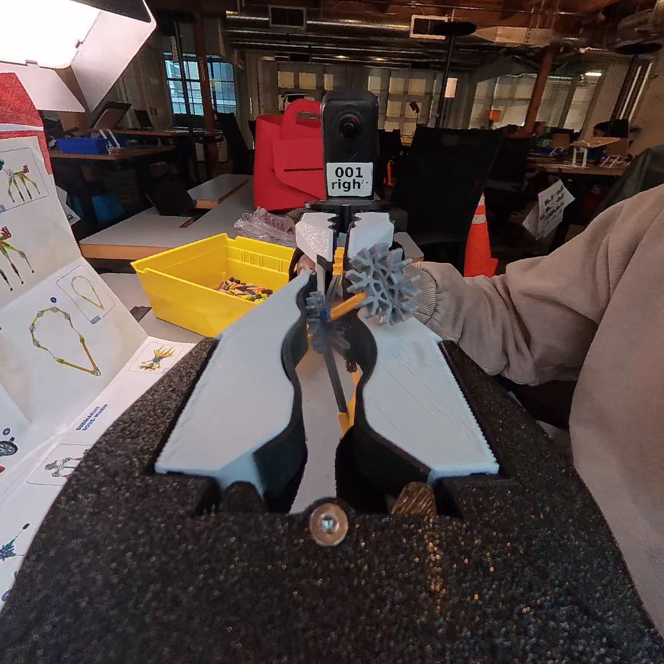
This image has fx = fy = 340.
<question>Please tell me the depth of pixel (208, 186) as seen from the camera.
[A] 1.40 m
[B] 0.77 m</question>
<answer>[A]</answer>
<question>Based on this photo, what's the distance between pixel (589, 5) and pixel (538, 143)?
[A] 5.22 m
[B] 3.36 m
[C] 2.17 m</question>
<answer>[C]</answer>
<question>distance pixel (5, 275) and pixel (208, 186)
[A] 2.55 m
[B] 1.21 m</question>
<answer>[B]</answer>
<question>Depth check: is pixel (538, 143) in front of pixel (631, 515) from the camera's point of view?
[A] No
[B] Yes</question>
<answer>[A]</answer>
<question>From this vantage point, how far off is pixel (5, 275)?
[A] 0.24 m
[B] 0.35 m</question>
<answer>[B]</answer>
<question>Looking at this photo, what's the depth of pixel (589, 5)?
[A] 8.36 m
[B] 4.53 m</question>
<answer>[B]</answer>
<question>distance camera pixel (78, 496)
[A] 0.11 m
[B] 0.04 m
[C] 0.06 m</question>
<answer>[C]</answer>
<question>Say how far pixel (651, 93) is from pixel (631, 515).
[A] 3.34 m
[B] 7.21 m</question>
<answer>[B]</answer>
